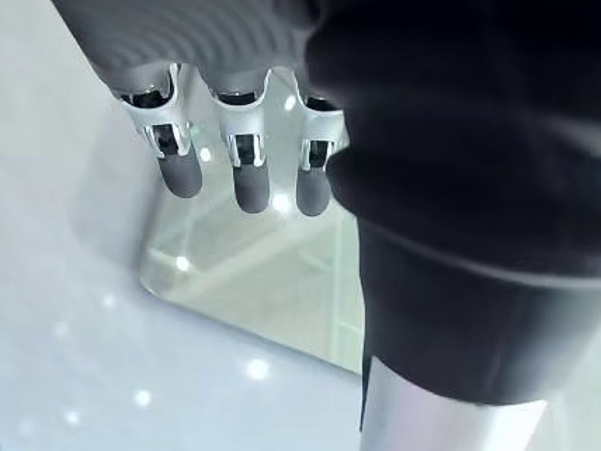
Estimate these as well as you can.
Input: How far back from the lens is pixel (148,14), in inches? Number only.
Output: 4.2
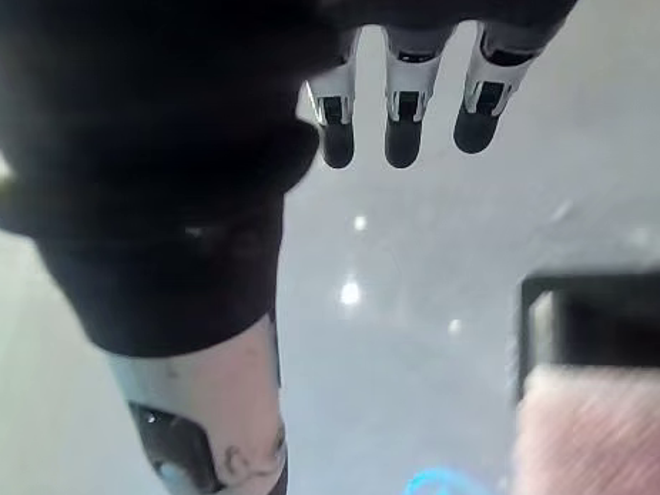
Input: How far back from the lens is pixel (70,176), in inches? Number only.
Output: 1.9
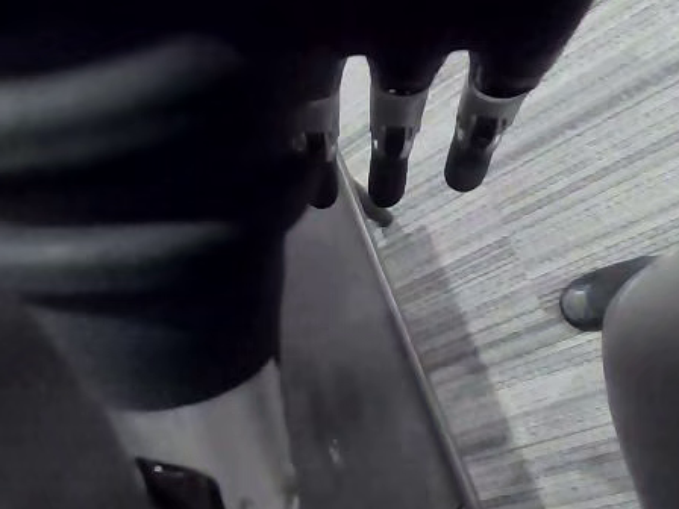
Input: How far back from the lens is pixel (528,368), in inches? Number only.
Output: 23.6
